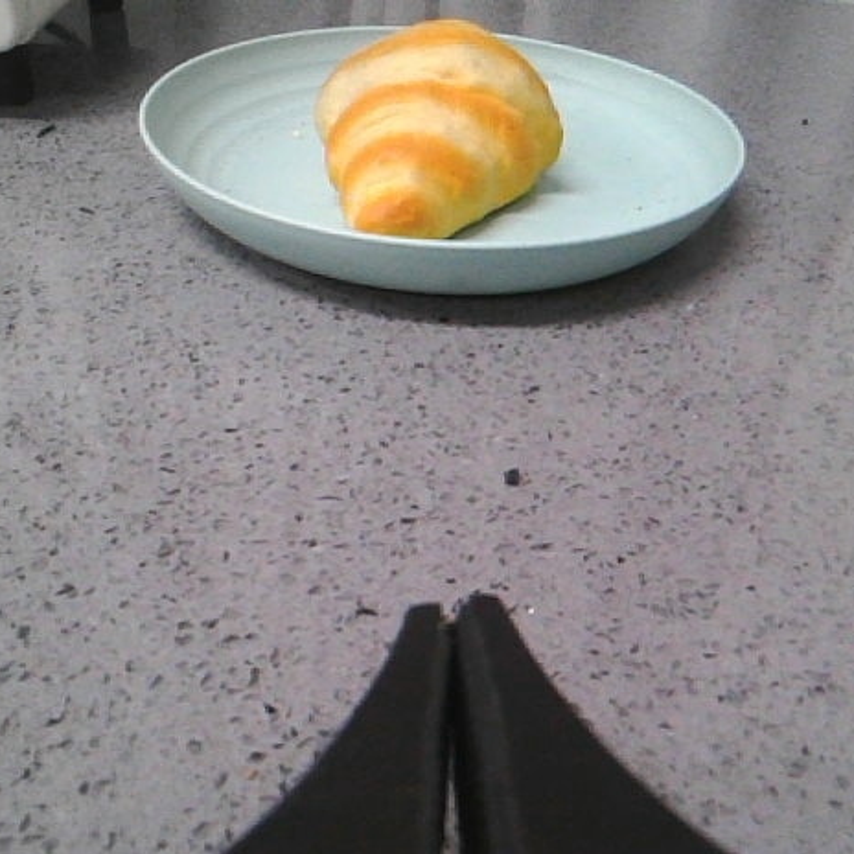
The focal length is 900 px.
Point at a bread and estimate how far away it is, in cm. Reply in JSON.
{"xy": [437, 124], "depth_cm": 27.6}
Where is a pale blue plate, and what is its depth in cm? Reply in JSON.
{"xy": [639, 184], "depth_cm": 32.8}
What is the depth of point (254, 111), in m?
0.348
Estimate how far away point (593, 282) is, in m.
0.278
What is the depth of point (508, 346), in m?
0.246
